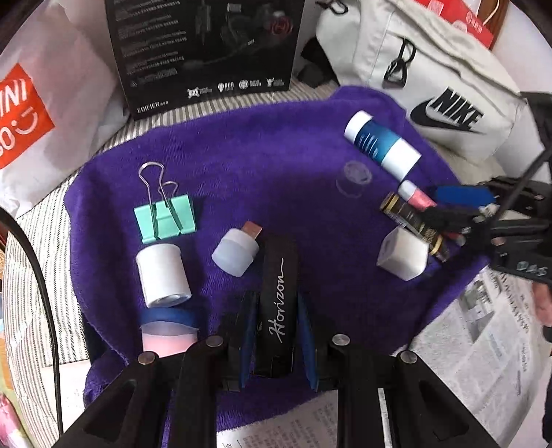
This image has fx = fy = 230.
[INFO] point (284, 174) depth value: 19cm
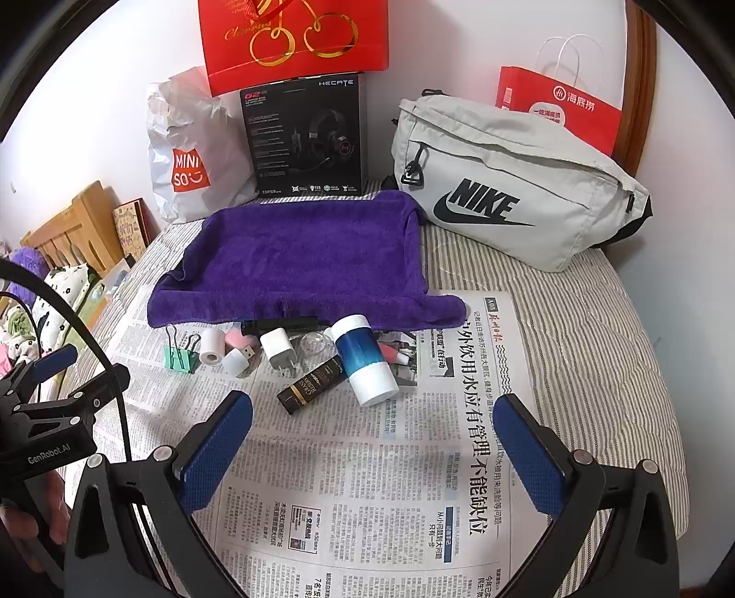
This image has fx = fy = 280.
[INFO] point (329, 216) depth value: 42cm
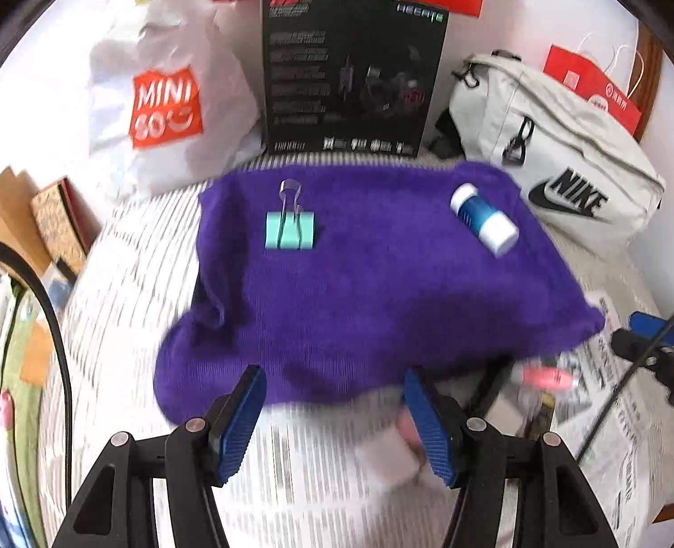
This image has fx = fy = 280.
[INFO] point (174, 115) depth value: 20cm
